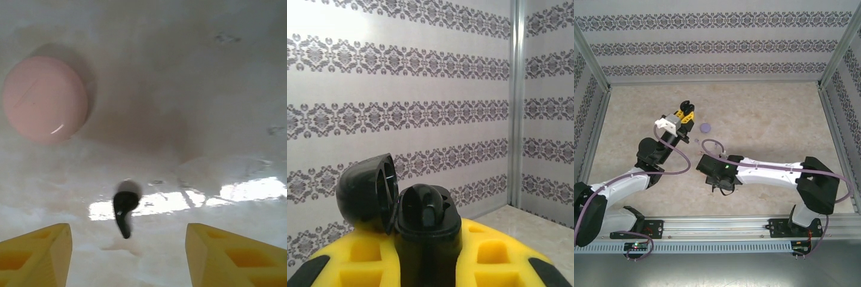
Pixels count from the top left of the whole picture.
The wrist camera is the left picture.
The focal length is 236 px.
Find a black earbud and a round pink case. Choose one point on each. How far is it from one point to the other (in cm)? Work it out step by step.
Black earbud: pixel (124, 210), depth: about 13.9 cm
Round pink case: pixel (44, 98), depth: about 12.4 cm
Difference across the image: about 7.6 cm
Depth difference = 13.9 - 12.4 = 1.5 cm
Total distance = sqrt(difference across the image^2 + depth difference^2) = sqrt(7.6^2 + 1.5^2) = 7.7 cm
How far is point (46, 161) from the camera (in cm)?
15.4
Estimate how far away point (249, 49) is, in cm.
11.7
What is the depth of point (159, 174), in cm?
14.0
